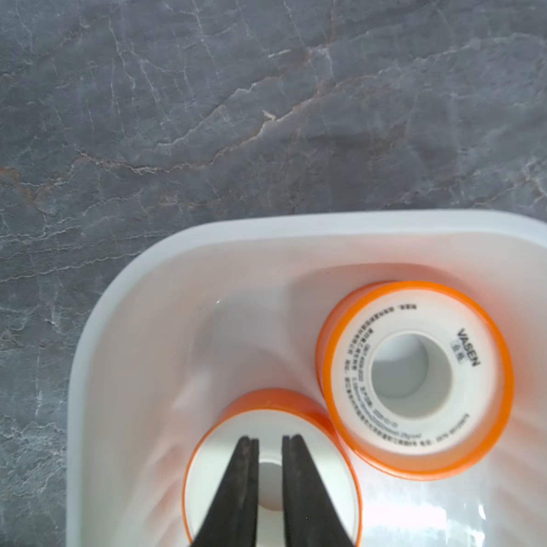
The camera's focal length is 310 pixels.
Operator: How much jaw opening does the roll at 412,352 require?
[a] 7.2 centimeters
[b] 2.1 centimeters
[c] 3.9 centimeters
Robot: [a]
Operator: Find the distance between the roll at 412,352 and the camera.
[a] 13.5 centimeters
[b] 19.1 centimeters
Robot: [a]
